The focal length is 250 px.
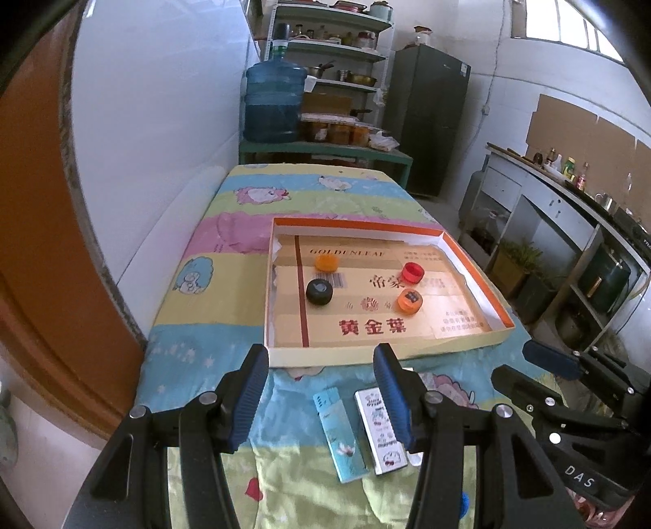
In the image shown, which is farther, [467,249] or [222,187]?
[467,249]

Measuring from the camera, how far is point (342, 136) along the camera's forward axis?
39.96 inches

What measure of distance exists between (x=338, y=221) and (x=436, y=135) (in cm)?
210.7

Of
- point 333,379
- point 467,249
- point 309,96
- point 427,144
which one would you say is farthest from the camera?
point 427,144

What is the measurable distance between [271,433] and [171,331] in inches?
5.76

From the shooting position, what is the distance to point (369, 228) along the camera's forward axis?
39.0cm

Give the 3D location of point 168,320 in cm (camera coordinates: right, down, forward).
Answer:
(-16.6, 4.0, 23.2)

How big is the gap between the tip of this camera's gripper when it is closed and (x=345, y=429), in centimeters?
9.3

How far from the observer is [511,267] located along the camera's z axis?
1.107 metres

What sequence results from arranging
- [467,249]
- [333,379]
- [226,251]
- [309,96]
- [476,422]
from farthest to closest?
[467,249] > [309,96] > [226,251] > [333,379] > [476,422]

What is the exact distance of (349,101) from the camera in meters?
0.972

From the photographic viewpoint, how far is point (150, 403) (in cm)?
16.4

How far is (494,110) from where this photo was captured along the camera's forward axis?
137.4 cm

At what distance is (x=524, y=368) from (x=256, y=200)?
0.545 m

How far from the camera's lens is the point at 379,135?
40.33 inches

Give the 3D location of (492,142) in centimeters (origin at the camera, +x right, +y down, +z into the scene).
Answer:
(146.8, -122.4, 152.1)

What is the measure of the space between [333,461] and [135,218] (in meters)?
0.281

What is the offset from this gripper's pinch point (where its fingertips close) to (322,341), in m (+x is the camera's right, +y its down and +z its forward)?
(0.000, 0.022, 0.114)

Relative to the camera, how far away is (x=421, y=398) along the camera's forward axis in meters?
0.075

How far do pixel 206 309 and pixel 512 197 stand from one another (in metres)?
1.525

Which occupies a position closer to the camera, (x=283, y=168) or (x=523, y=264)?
(x=283, y=168)

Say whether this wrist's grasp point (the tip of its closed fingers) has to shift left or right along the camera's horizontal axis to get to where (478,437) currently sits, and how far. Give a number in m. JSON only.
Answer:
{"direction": "right", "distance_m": 0.053}

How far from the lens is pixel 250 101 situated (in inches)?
32.15

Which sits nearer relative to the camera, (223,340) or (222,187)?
(223,340)

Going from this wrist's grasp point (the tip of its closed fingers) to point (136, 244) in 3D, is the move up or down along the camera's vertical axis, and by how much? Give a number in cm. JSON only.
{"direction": "up", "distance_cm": 7.4}

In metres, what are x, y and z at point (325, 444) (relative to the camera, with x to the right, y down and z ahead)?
(0.002, 0.127, 0.168)

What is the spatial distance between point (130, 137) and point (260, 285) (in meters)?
0.225
